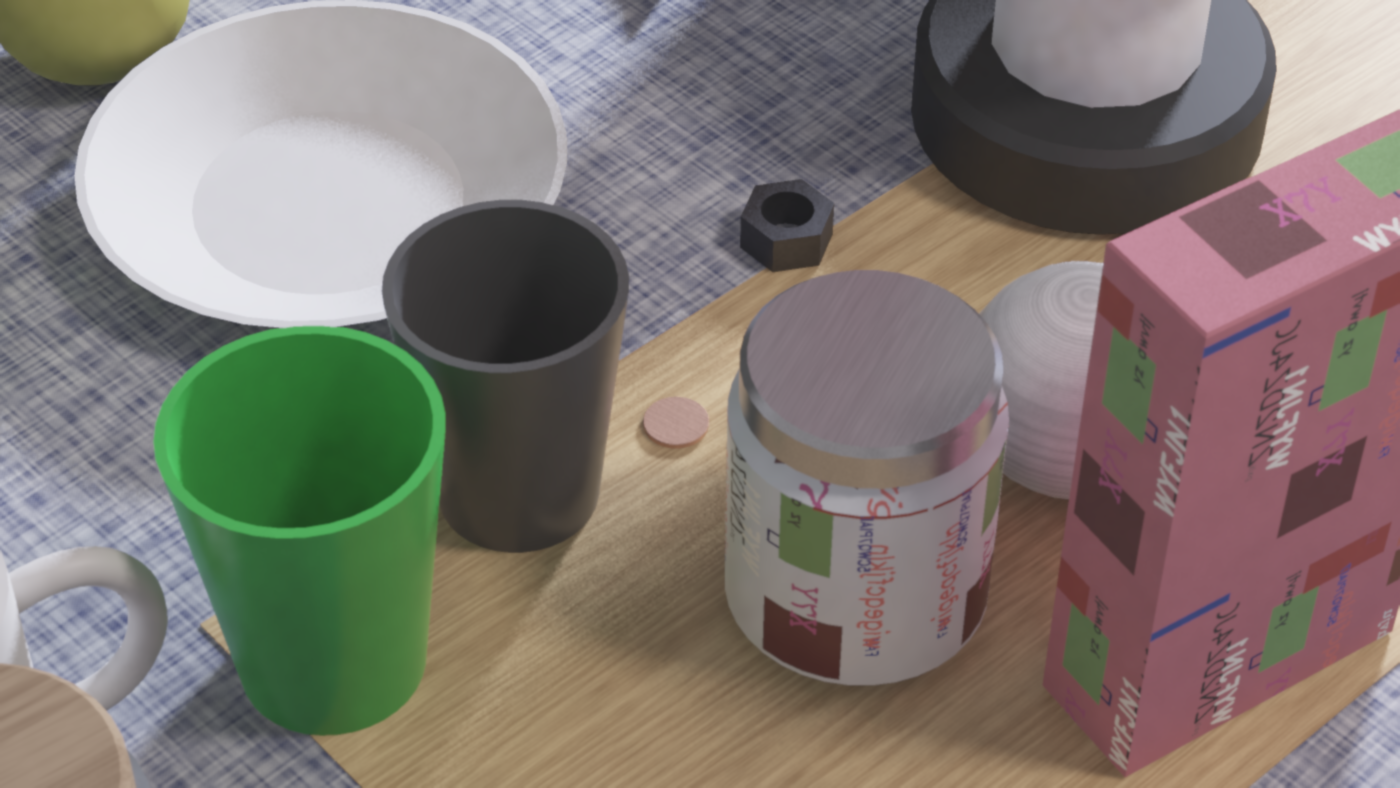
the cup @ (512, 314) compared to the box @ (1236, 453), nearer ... box
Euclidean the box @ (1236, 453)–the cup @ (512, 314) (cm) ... 22.4
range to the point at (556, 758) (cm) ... 76.2
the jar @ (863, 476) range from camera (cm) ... 71.6
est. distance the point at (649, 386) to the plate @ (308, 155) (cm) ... 14.7
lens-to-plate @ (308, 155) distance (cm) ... 92.1
